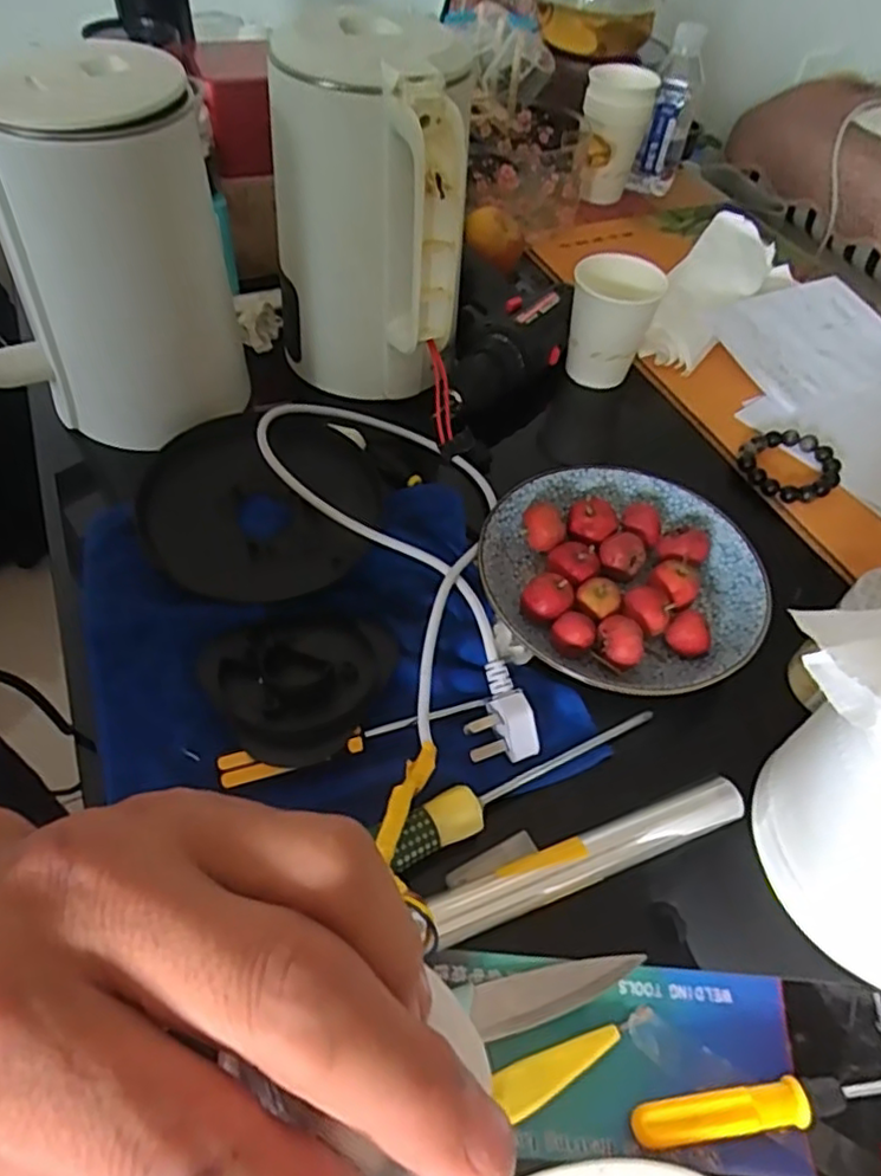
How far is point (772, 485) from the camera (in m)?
0.549
